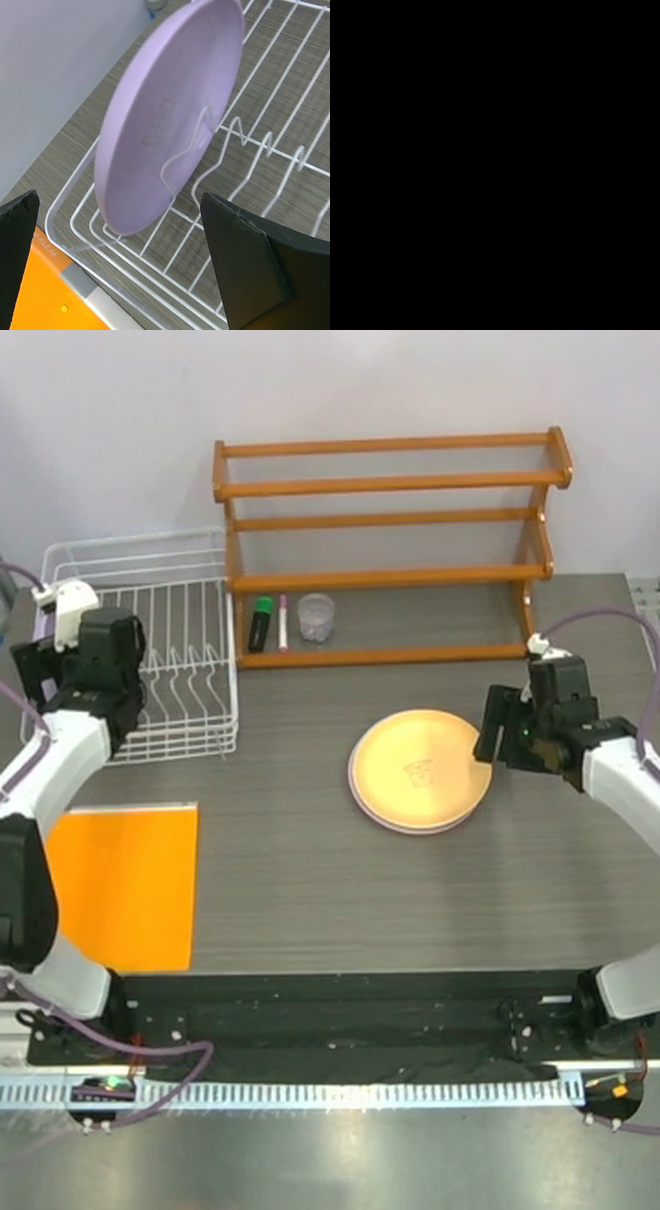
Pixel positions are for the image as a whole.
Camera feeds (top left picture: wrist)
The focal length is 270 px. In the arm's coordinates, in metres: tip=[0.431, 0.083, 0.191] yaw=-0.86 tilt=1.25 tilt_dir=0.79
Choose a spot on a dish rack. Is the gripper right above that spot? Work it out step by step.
Dish rack: at (265, 147)
Spot straight below the gripper: (161, 234)
Gap right in the image: about 0.122 m
Gap up in the image: about 0.086 m
Image right, in the arm's axes = (cos(yaw), sin(yaw)) = (cos(-0.86), sin(-0.86)) = (0.652, -0.758)
Image up, in the arm's axes = (-sin(yaw), cos(yaw)) = (0.758, 0.652)
Move = gap right * image right + gap up * image up = 0.122 * (0.652, -0.758) + 0.086 * (0.758, 0.652) = (0.145, -0.036) m
New position = tip + move = (0.431, 0.083) + (0.145, -0.036) = (0.576, 0.047) m
Length of the move = sqrt(0.145^2 + (-0.036)^2) = 0.149 m
Lined up (within 0.02 m)? 0.149 >= 0.02, so no
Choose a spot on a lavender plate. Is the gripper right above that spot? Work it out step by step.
Lavender plate: at (162, 123)
Spot straight below the gripper: (161, 234)
Gap right in the image: about 0.019 m
Gap up in the image: about 0.080 m
Image right, in the arm's axes = (cos(yaw), sin(yaw)) = (cos(-0.86), sin(-0.86)) = (0.652, -0.758)
Image up, in the arm's axes = (-sin(yaw), cos(yaw)) = (0.758, 0.652)
Move = gap right * image right + gap up * image up = 0.019 * (0.652, -0.758) + 0.080 * (0.758, 0.652) = (0.073, 0.038) m
New position = tip + move = (0.431, 0.083) + (0.073, 0.038) = (0.504, 0.121) m
Length of the move = sqrt(0.073^2 + 0.038^2) = 0.082 m
Lined up (within 0.02 m)? 0.082 >= 0.02, so no
